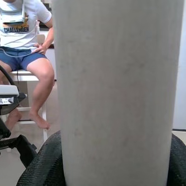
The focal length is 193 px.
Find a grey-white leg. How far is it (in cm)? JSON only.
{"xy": [117, 115], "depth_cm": 5.3}
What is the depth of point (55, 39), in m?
0.059
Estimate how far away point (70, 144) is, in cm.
5.8
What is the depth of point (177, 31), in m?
0.057
